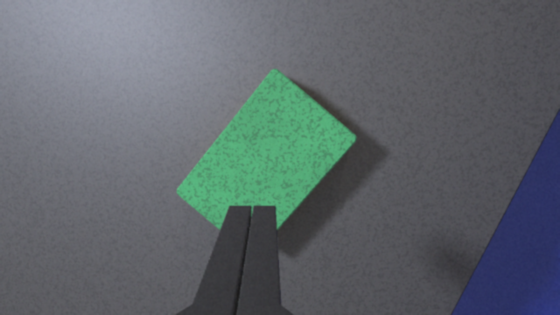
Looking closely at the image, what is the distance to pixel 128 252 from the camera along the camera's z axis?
0.300 meters

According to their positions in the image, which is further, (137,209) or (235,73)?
(137,209)

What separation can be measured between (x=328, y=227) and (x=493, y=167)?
12.6 centimetres

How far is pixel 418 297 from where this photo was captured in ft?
0.908

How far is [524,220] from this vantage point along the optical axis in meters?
0.758

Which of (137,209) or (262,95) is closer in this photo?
(262,95)

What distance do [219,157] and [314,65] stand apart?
9.7 centimetres

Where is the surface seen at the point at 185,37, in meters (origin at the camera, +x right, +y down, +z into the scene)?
(-0.071, -0.091, 0.270)

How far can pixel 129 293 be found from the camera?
1.000 ft

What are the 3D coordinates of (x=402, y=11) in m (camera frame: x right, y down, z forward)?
(0.086, -0.102, 0.250)

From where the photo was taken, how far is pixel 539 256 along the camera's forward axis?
0.678 meters

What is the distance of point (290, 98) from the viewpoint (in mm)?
230

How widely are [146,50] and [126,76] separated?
0.086ft

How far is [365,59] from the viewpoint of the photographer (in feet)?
0.844

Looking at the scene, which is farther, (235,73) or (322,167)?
(235,73)

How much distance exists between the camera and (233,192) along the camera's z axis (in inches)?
9.58

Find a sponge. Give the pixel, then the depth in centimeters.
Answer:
(268,154), 23.7 centimeters

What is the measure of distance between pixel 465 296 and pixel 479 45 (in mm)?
795
